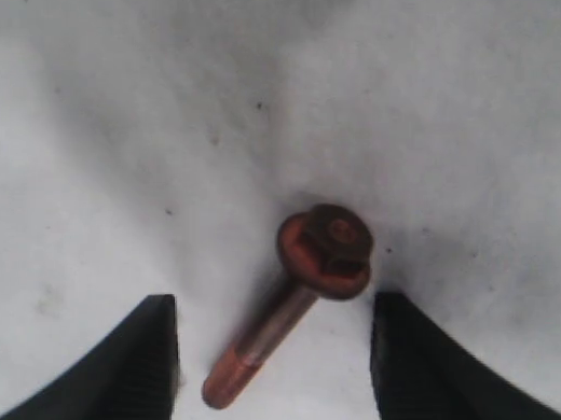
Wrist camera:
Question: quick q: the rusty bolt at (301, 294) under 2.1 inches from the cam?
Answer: no

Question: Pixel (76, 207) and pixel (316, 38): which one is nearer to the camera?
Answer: pixel (316, 38)

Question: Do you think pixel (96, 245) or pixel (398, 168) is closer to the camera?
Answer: pixel (398, 168)

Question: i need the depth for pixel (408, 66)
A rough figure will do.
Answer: 4 inches

